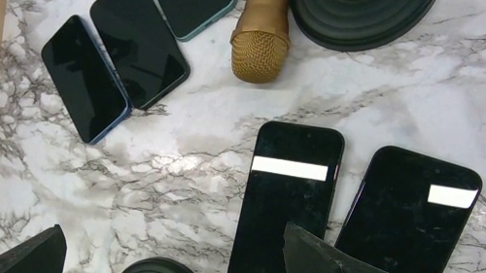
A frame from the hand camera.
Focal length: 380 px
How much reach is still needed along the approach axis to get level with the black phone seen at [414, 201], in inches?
3.3 in

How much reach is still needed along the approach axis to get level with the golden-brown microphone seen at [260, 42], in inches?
7.6 in

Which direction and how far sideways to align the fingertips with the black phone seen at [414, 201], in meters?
right 0.169 m

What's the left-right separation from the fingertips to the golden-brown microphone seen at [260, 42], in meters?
right 0.063 m

